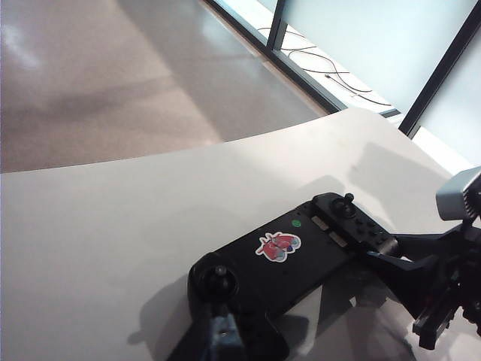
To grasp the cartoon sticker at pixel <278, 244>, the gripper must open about 4 centimetres.
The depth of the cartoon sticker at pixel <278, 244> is 35 centimetres.
